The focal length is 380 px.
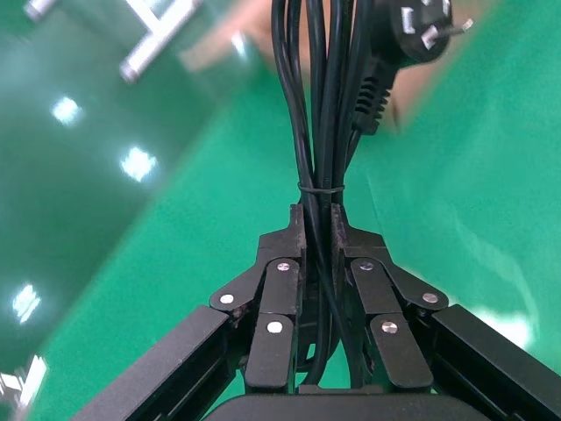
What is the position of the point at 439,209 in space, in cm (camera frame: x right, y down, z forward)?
(14.7, -0.1, 34.6)

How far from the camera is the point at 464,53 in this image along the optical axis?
390 millimetres

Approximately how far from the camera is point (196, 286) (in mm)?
400

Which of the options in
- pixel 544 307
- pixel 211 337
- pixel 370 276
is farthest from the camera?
pixel 544 307

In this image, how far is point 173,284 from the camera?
41.1cm

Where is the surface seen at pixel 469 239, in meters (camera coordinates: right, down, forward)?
(0.167, 0.026, 0.329)

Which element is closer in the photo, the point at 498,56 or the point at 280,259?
the point at 280,259

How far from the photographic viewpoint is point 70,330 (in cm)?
44.0

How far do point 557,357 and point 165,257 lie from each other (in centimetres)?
37.5

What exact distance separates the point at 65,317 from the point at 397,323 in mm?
462

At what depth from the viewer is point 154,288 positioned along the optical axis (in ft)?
1.371

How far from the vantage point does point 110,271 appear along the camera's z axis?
44.9cm

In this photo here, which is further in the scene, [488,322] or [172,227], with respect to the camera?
[172,227]

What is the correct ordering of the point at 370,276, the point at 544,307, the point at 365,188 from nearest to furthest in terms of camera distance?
the point at 370,276, the point at 544,307, the point at 365,188

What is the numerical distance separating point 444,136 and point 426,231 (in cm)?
10.0

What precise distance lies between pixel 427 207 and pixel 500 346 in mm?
279

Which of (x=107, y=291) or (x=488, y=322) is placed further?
(x=107, y=291)

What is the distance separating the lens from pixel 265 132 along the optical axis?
438 mm

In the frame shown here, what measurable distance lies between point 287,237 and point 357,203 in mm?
248

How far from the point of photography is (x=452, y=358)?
9.4 cm

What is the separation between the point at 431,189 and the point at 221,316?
0.303m

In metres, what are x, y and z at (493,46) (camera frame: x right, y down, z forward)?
(0.219, -0.169, 0.382)

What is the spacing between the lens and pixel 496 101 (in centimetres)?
36.2
